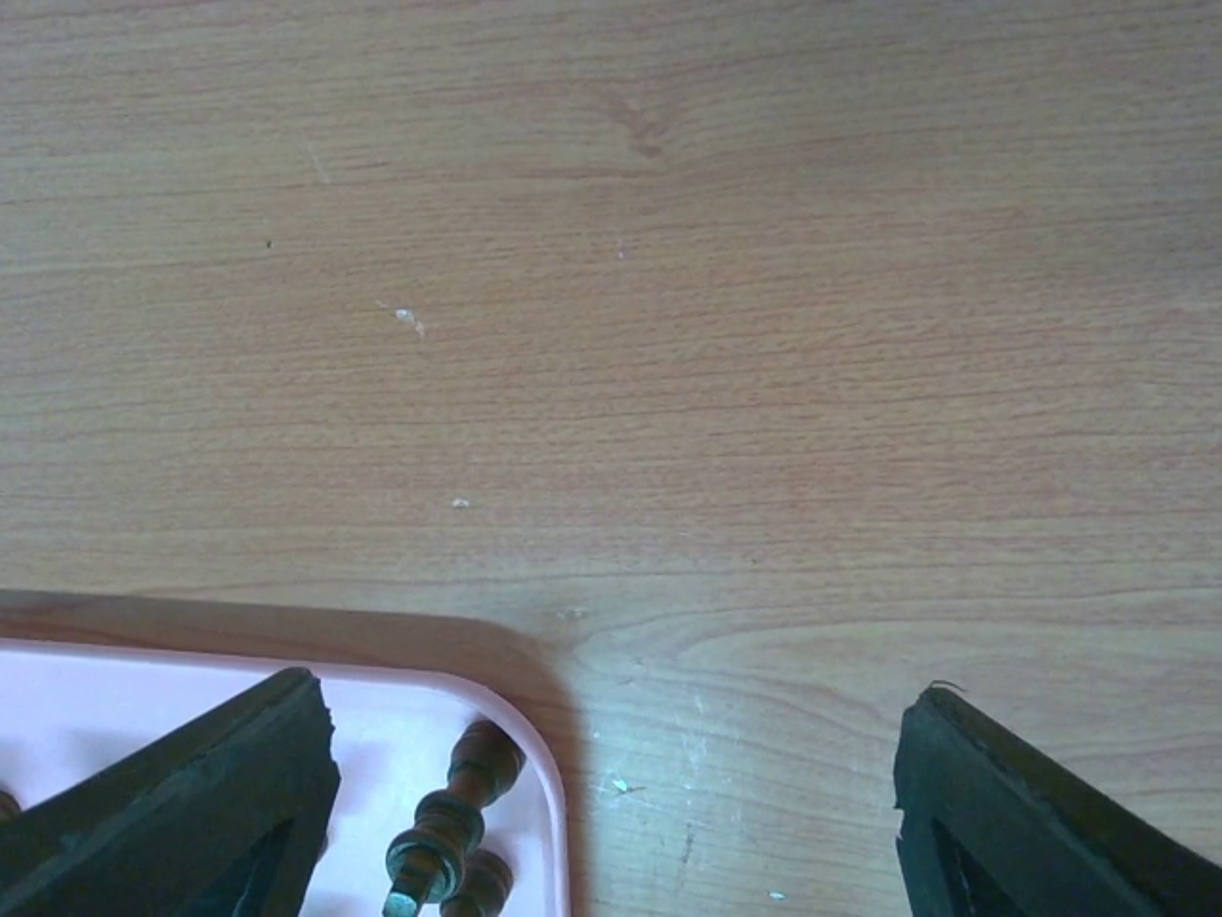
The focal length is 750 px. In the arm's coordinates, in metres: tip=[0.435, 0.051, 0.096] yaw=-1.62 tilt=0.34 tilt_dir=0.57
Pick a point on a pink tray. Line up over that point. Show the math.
Pink tray: pixel (83, 705)
Where the gripper would land: (693, 541)
Gap right in the image ≈ -0.180 m
Gap up in the image ≈ -0.063 m
Image right, in the arm's axes = (cos(yaw), sin(yaw)) = (cos(-1.62), sin(-1.62)) = (-0.049, -0.999)
Image up, in the arm's axes = (-sin(yaw), cos(yaw)) = (0.999, -0.049)
Move = gap right × image right + gap up × image up = -0.180 × (-0.049, -0.999) + (-0.063) × (0.999, -0.049) = (-0.054, 0.183) m
Target = tip + move = (0.435, 0.051) + (-0.054, 0.183) = (0.381, 0.234) m
Distance to move = √((-0.054)² + 0.183²) = 0.191 m
Already lined up (within 0.02 m)? 0.191 ≥ 0.02, so no
